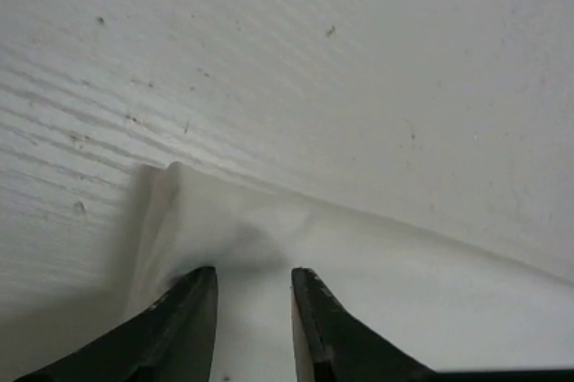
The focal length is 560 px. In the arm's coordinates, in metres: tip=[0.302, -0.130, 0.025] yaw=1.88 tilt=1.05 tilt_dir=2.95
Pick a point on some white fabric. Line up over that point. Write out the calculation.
White fabric: at (467, 310)
Spot straight below the gripper: (226, 277)
Gap right in the picture: about 0.126 m
Gap up in the picture: about -0.025 m
Picture right, in the arm's axes = (cos(yaw), sin(yaw)) = (cos(1.88), sin(1.88)) = (-0.304, 0.953)
Picture up, in the arm's axes = (-sin(yaw), cos(yaw)) = (-0.953, -0.304)
Move = gap right * picture right + gap up * picture up = 0.126 * (-0.304, 0.953) + (-0.025) * (-0.953, -0.304) = (-0.014, 0.128) m
Goal = tip + move = (0.302, -0.130) + (-0.014, 0.128) = (0.288, -0.002) m
Length of the move = sqrt((-0.014)^2 + 0.128^2) = 0.129 m
Already lined up (within 0.02 m)? 0.129 >= 0.02, so no
